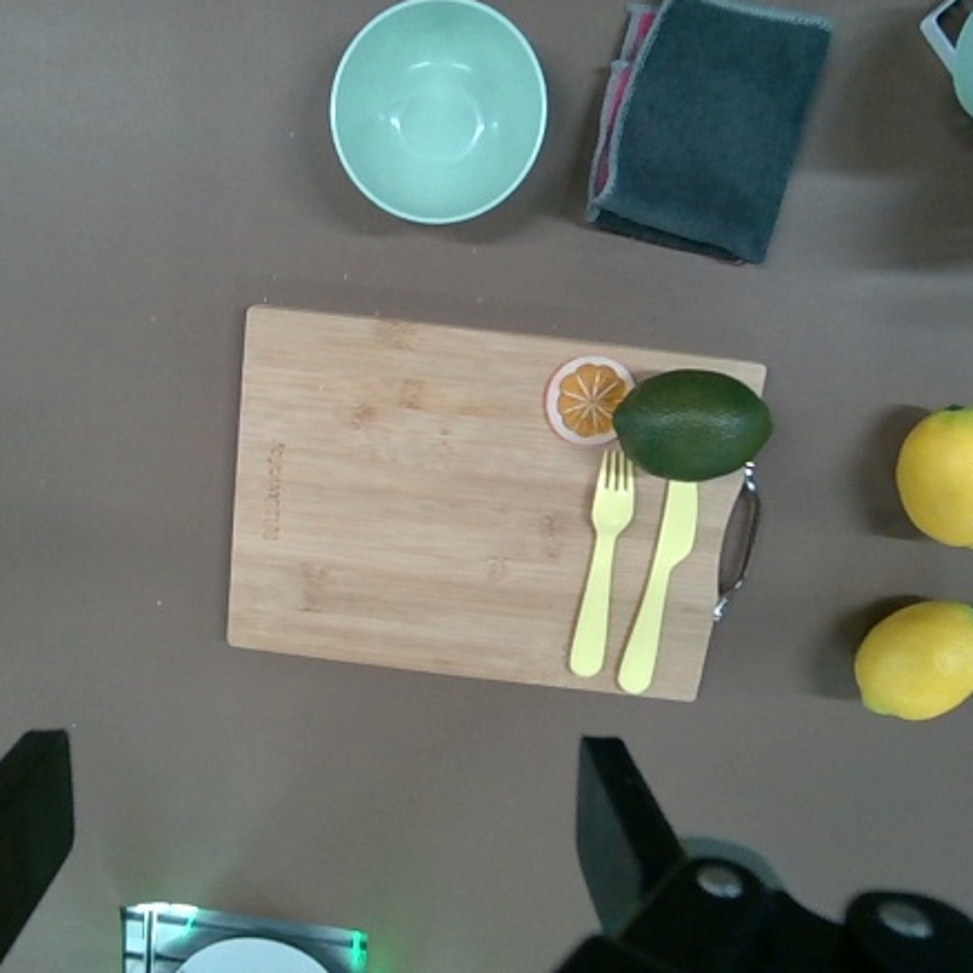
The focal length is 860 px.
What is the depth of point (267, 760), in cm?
64.0
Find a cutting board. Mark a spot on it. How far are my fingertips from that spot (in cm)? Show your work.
Where the fingertips would meet: at (333, 756), depth ≈ 16.4 cm
Cutting board: at (427, 498), depth ≈ 56.7 cm
Forward = object depth - fingertip depth = 56.7 - 16.4 = 40.3 cm
Right of the fingertips ≈ 3.6 cm
Down from the fingertips ≈ -2.4 cm
Straight-line distance = √(forward² + right² + down²) = √(40.3² + 3.6² + (-2.4)²) = 40.5 cm
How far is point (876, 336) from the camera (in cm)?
53.8
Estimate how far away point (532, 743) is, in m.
0.620
